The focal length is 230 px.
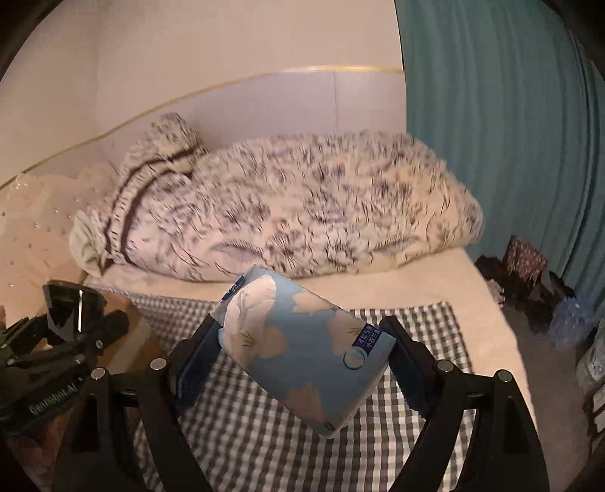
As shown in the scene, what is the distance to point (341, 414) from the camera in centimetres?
7.8

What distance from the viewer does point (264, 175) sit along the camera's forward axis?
625 mm

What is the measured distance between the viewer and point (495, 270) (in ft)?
3.887

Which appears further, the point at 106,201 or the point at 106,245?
the point at 106,201

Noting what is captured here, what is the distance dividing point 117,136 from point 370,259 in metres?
1.855

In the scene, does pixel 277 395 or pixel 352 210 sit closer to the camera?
pixel 277 395

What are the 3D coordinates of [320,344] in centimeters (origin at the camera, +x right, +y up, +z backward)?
(0.8, -3.7, -9.1)

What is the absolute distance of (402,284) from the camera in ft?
1.523

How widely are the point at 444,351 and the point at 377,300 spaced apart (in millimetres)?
170

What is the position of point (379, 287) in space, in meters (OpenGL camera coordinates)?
(0.163, -0.069, -0.470)

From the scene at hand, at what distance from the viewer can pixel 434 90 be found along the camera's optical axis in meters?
0.795

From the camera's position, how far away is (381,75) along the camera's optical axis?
31.18 inches

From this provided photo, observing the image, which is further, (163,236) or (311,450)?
(163,236)

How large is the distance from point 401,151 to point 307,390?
2.252 feet

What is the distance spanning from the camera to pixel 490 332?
30.9 centimetres

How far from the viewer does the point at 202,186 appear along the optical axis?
1.810 ft

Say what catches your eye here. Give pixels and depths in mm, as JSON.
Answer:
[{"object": "blue floral tissue pack", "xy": [302, 347], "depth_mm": 91}, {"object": "checked cloth", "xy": [264, 435], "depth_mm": 248}]

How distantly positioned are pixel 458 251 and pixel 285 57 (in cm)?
109.5
